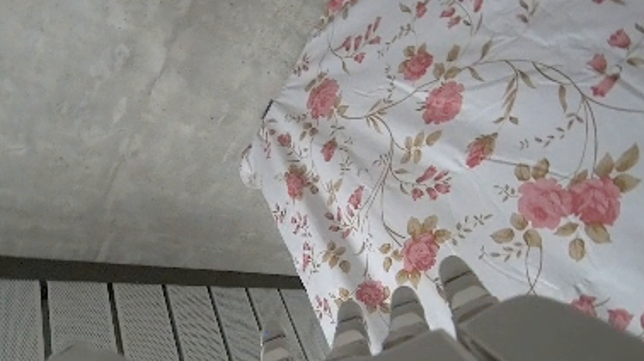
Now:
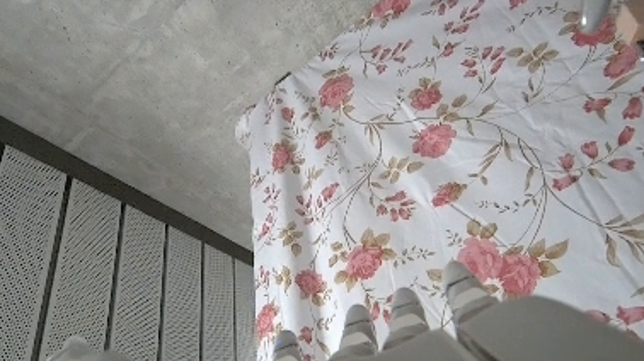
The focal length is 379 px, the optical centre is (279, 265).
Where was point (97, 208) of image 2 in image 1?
[143, 299]
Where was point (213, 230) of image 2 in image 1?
[253, 272]
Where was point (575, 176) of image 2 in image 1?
[614, 74]
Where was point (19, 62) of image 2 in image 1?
[34, 205]
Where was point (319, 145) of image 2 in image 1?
[328, 157]
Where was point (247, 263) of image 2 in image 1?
[298, 293]
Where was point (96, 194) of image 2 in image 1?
[137, 288]
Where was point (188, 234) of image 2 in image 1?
[230, 287]
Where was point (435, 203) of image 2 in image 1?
[470, 164]
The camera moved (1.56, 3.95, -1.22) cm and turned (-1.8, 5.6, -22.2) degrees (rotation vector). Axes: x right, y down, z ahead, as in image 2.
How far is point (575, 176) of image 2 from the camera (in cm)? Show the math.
Same point in image 1: (614, 74)
Lens distortion: small, but non-square pixels can throw off triangulation
Estimated depth ≈ 46.6 cm
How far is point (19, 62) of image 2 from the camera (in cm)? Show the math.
Same point in image 1: (34, 205)
Lens distortion: small, but non-square pixels can throw off triangulation
Estimated depth ≈ 100.9 cm
